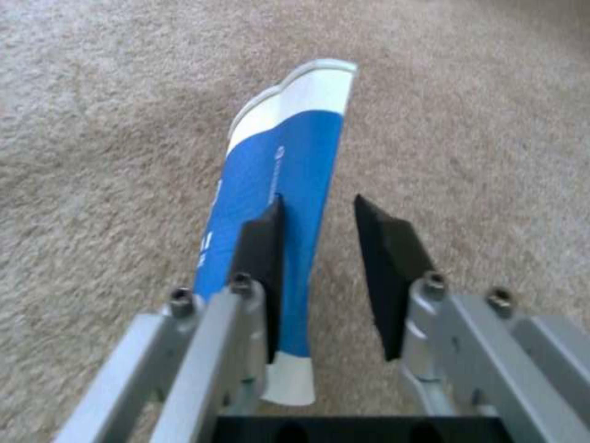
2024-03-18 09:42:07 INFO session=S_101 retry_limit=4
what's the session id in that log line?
The session id is S_101.
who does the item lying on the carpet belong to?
Can't tell who owns it from the photo.
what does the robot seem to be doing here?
It looks like it's lining up to pick a crushed item up off the carpet.
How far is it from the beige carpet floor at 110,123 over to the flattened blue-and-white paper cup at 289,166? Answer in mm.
167
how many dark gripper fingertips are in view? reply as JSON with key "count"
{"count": 2}
